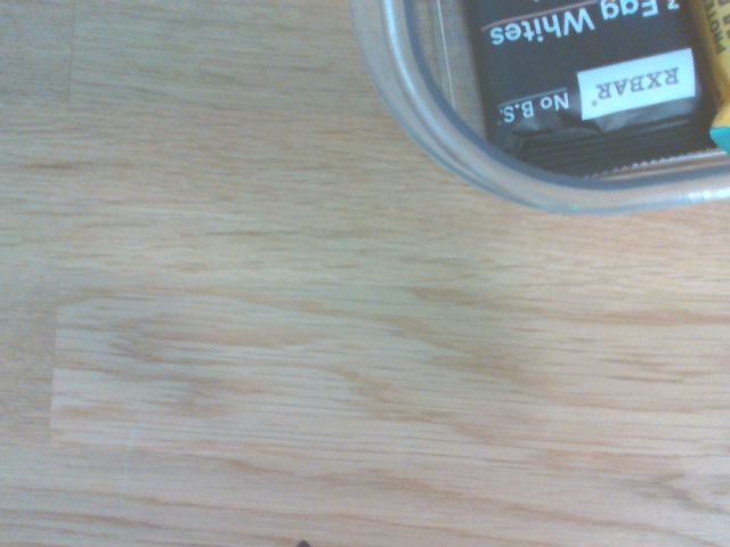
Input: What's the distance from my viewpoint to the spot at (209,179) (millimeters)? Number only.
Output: 194
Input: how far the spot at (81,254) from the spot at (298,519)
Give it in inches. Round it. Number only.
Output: 4
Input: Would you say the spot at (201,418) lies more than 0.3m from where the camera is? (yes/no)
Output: no
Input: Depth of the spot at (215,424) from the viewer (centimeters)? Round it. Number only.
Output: 19
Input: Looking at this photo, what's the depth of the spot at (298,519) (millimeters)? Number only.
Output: 195
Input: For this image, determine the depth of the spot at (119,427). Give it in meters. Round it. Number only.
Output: 0.20
